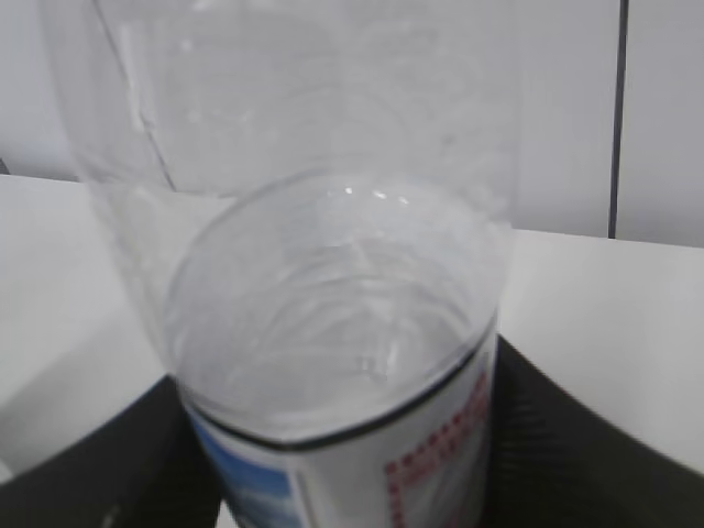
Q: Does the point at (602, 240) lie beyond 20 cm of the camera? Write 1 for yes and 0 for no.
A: 1
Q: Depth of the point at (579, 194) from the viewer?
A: about 36.7 cm
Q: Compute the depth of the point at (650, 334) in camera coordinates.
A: about 26.6 cm
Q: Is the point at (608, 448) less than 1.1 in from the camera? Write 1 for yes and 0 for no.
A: 0
